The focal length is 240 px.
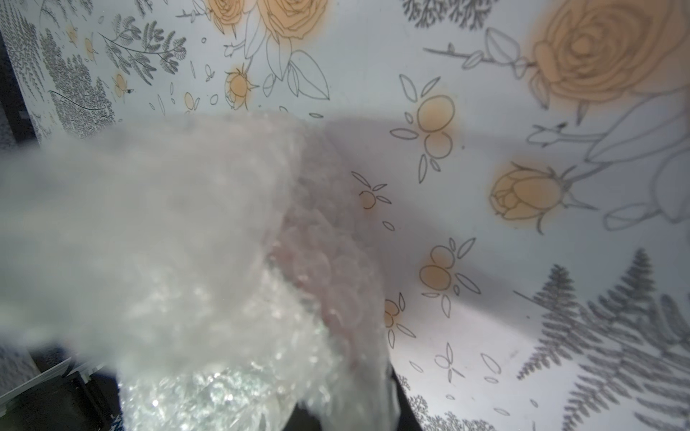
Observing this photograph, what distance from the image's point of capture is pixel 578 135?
69 mm

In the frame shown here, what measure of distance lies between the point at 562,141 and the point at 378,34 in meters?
0.068

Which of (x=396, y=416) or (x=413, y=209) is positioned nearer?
(x=396, y=416)

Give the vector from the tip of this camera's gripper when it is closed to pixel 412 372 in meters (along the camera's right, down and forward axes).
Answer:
(0.032, 0.024, 0.029)

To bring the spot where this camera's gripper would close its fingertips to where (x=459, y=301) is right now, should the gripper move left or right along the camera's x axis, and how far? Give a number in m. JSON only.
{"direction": "right", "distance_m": 0.045}

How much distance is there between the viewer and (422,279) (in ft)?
0.347

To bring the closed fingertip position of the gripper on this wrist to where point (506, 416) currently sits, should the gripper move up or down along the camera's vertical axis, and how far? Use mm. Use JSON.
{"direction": "down", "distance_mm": 30}

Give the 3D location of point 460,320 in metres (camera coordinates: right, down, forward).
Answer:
(0.048, 0.041, 0.102)

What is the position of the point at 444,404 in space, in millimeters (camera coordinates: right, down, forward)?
(47, 87, 119)

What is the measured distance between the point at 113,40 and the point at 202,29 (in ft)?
0.356

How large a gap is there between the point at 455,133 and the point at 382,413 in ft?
0.277

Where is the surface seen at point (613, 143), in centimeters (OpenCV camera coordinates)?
(7.3, -1.9, 6.6)

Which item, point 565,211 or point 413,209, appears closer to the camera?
point 565,211

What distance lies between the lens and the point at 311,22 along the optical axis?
9.9 cm

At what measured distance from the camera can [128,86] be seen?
0.606 ft

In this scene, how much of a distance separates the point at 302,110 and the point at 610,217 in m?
0.117

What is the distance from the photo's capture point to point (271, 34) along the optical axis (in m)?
0.110

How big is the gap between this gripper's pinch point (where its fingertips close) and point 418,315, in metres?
0.037

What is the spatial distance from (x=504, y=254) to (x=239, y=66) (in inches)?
5.75

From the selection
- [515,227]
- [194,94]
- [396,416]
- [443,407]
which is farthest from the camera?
[194,94]

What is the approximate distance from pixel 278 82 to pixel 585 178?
12.3 centimetres

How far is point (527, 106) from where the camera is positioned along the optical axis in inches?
2.87

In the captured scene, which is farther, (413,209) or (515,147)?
(413,209)

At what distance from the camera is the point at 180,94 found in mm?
155

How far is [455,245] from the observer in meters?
0.095

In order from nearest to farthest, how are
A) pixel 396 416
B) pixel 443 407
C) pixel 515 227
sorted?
pixel 396 416 → pixel 515 227 → pixel 443 407

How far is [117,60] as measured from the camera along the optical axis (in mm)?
182
